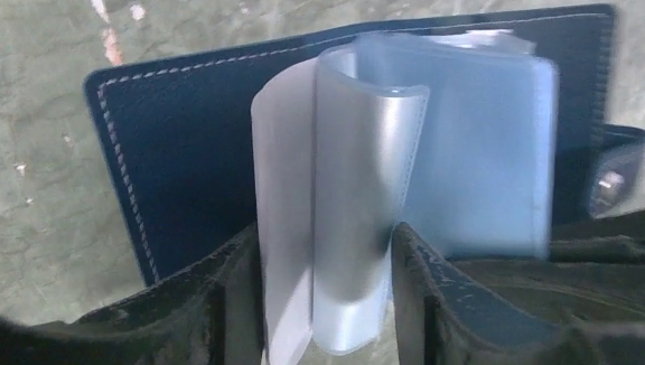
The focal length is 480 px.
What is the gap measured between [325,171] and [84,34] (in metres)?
0.074

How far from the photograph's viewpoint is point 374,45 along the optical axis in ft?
0.418

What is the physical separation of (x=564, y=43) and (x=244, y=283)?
0.200 m

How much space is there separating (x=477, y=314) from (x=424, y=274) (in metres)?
0.021

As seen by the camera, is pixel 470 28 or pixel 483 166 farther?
pixel 470 28

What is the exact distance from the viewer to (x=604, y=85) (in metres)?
0.248

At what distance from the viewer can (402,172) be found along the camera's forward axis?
13.0cm

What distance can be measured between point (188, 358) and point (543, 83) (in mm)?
88

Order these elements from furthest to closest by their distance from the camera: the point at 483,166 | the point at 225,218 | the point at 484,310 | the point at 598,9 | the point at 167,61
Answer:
the point at 598,9
the point at 225,218
the point at 167,61
the point at 483,166
the point at 484,310

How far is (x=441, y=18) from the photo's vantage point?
0.614 ft

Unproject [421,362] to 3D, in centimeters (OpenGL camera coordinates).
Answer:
(1.7, -3.0, -8.0)

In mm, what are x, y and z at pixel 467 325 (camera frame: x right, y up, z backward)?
(22, -22, -73)

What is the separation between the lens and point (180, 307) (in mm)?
83

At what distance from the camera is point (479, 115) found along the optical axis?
11.4 centimetres

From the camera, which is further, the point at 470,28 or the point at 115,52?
the point at 470,28

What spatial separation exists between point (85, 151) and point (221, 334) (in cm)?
8.1

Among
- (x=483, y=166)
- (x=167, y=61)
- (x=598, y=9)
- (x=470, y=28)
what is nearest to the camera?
(x=483, y=166)

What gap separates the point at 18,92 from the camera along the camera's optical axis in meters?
0.128

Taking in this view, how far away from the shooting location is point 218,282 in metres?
0.095

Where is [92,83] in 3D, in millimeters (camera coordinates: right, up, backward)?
(-62, 27, -135)

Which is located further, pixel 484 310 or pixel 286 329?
pixel 286 329

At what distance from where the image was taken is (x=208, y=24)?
145 millimetres

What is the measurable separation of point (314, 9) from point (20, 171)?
3.89 inches
